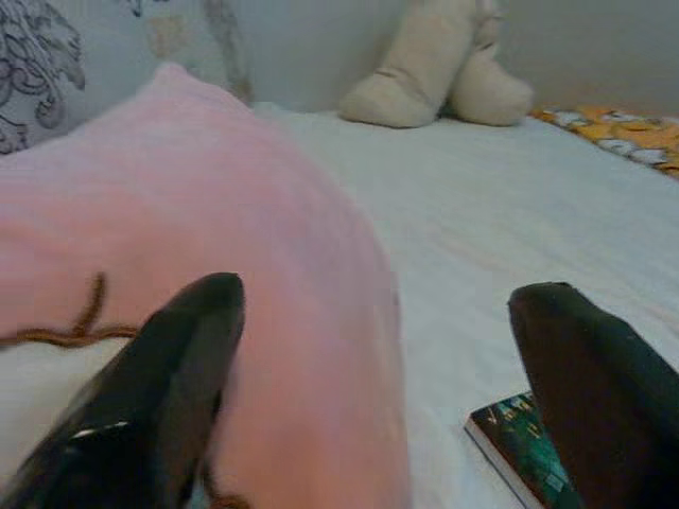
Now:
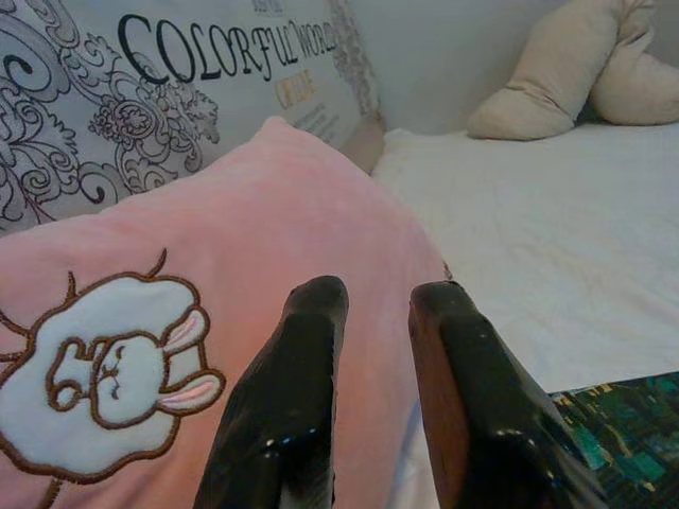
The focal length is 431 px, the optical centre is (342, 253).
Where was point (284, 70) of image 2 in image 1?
[155, 8]
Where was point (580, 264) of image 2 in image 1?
[483, 256]
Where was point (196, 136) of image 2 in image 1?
[53, 73]
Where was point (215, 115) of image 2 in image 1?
[77, 47]
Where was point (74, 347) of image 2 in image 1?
out of view
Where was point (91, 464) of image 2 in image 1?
out of view
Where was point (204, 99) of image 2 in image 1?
[58, 19]
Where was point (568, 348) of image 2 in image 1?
[503, 344]
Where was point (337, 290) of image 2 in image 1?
on the gripper
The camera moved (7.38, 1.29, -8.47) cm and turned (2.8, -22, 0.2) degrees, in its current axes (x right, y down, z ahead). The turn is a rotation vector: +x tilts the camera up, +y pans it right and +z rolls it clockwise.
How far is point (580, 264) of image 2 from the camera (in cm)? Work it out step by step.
In image 1: (483, 256)
Lens distortion: small
Corrected for the turn = (483, 256) rotated by (-2.8, 22, -0.2) degrees = (706, 280)
Parallax in x = 706 - 580 = 126 px
Pixels from centre = 706 - 342 = 364 px
Depth = (focal length * move right - pixels from centre * move ahead) / parallax = (431 * 7.38 - 364 * (-8.47)) / 126 = (3180.78 - (-3083.08)) / 126 = 6263.86 / 126 = 49.7 cm
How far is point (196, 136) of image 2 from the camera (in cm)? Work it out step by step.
In image 1: (53, 73)
Lens distortion: small
Corrected for the turn = (53, 73) rotated by (-2.8, 22, -0.2) degrees = (254, 123)
Parallax in x = 254 - 196 = 58 px
Pixels from centre = 254 - 342 = -88 px
Depth = (focal length * move right - pixels from centre * move ahead) / parallax = (431 * 7.38 - (-88) * (-8.47)) / 58 = (3180.78 - 745.36) / 58 = 2435.42 / 58 = 42.0 cm
